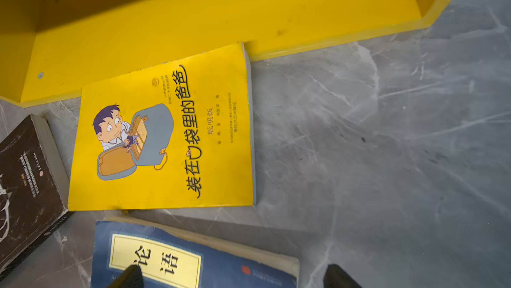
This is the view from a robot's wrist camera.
1. Smaller in real life: the yellow book or the yellow title label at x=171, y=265?
A. the yellow book
B. the yellow title label
B. the yellow title label
2. Considering only the vertical axis of the image, is the yellow title label down or up from the yellow book?
A. down
B. up
A. down
